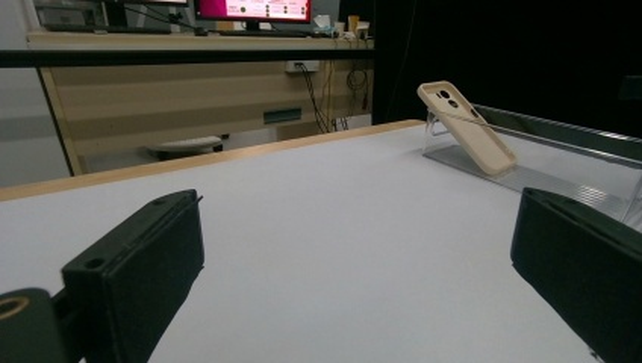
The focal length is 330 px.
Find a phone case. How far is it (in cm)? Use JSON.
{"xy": [491, 155], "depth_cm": 45.4}
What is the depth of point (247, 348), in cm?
19.5
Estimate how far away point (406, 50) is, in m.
1.440
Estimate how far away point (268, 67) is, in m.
1.525
